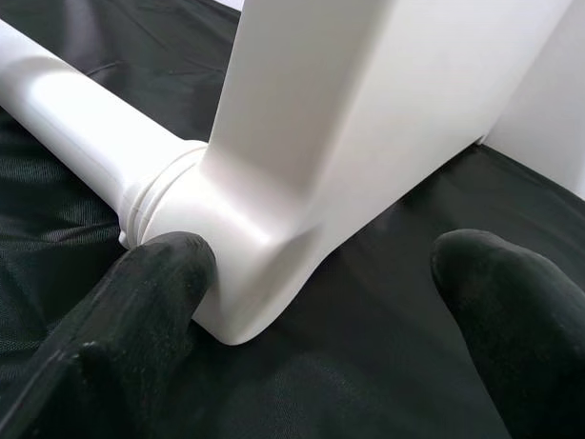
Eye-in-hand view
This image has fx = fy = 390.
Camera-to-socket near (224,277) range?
108 mm
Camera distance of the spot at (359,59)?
81 mm
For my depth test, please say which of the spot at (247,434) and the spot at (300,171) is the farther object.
The spot at (247,434)
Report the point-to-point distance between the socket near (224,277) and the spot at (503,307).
69 mm
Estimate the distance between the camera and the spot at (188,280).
84 mm
